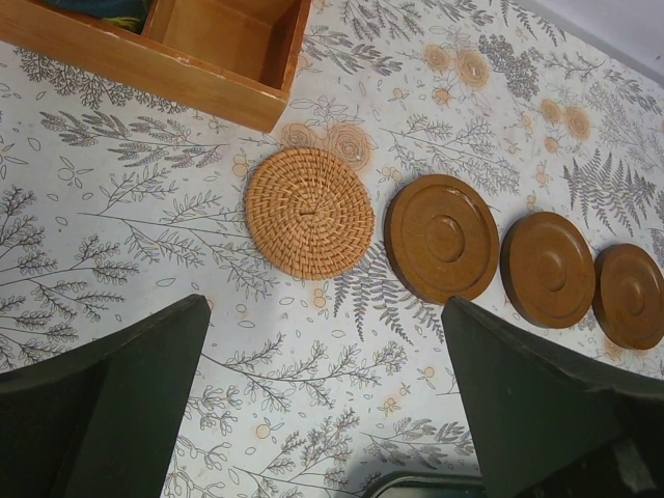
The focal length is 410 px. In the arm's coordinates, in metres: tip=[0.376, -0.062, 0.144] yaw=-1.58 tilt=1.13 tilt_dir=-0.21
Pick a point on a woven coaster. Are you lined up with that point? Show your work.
Woven coaster: at (309, 215)
Where the gripper would land if lowered straight down: (248, 320)
Offset right in the image ~ 0.039 m
Offset up in the image ~ 0.075 m
Image right, in the arm's axes = (cos(yaw), sin(yaw)) = (cos(-1.58), sin(-1.58)) = (-0.009, -1.000)
Image up, in the arm's axes = (-sin(yaw), cos(yaw)) = (1.000, -0.009)
Move = offset right * image right + offset up * image up = 0.039 * (-0.009, -1.000) + 0.075 * (1.000, -0.009) = (0.075, -0.040) m
Goal = tip + move = (0.376, -0.062) + (0.075, -0.040) = (0.451, -0.102) m
Length of the move = sqrt(0.075**2 + (-0.040)**2) = 0.085 m
Lined up (within 0.02 m)? 0.085 >= 0.02, so no
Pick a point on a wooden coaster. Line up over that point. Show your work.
Wooden coaster: at (441, 233)
Where the gripper would land if lowered straight down: (248, 320)
Offset right in the image ~ 0.154 m
Offset up in the image ~ 0.074 m
Image right, in the arm's axes = (cos(yaw), sin(yaw)) = (cos(-1.58), sin(-1.58)) = (-0.009, -1.000)
Image up, in the arm's axes = (-sin(yaw), cos(yaw)) = (1.000, -0.009)
Move = offset right * image right + offset up * image up = 0.154 * (-0.009, -1.000) + 0.074 * (1.000, -0.009) = (0.073, -0.155) m
Goal = tip + move = (0.376, -0.062) + (0.073, -0.155) = (0.449, -0.217) m
Length of the move = sqrt(0.073**2 + (-0.155)**2) = 0.171 m
Lined up to begin with (within 0.02 m)? 0.171 >= 0.02, so no
